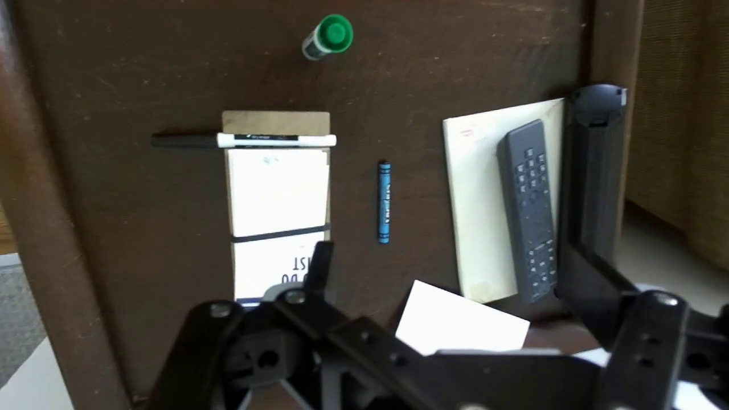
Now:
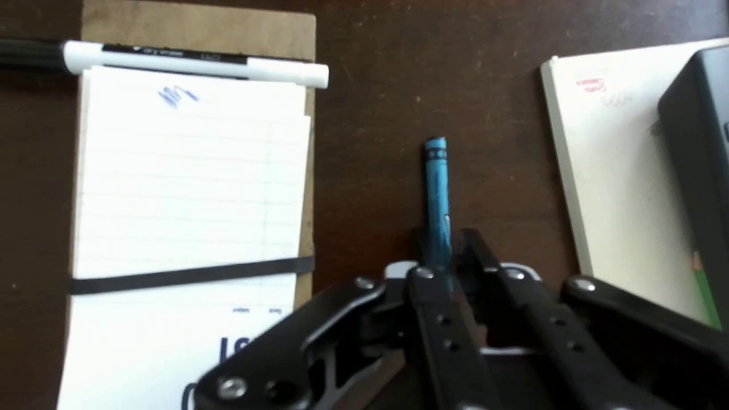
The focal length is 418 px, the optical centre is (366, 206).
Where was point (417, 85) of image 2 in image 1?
[379, 134]
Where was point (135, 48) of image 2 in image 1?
[248, 135]
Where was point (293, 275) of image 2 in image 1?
[322, 232]
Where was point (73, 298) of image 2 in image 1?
[234, 244]
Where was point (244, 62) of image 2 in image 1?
[297, 139]
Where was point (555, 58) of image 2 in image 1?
[449, 119]
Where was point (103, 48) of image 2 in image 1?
[234, 137]
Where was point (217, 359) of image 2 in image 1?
[294, 265]
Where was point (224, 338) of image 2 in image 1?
[295, 257]
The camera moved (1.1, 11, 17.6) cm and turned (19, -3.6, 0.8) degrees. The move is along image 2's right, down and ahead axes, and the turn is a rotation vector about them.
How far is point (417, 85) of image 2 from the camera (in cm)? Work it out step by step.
Match in image 1: (379, 134)
Lens distortion: small
With the camera's turn undone = (379, 134) rotated by (-19, 3.6, -0.8) degrees = (406, 274)
Shift in y = 274 - 85 = 189 px
Pixels from centre = 274 - 206 = 68 px
Depth = (focal length * move down - pixels from centre * move ahead) / shift = (418 * 11 - 68 * 17.6) / 189 = (4598 - 1196.8) / 189 = 3401.2 / 189 = 18.0 cm
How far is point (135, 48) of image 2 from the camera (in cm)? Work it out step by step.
Match in image 1: (248, 135)
Lens distortion: small
With the camera's turn undone = (248, 135) rotated by (-19, 3.6, -0.8) degrees = (276, 276)
Shift in y = 276 - 48 = 228 px
Pixels from centre = 276 - 206 = 70 px
Depth = (focal length * move down - pixels from centre * move ahead) / shift = (418 * 11 - 70 * 17.6) / 228 = (4598 - 1232) / 228 = 3366 / 228 = 14.8 cm
